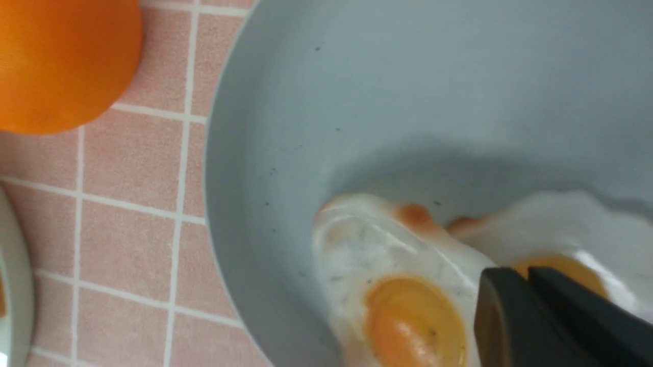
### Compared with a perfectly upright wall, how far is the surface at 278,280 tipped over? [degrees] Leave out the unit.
41

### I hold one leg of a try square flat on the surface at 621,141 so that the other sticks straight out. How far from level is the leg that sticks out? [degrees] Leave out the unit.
83

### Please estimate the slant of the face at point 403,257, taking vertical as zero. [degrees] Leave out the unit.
80

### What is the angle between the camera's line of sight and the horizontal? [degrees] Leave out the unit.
73

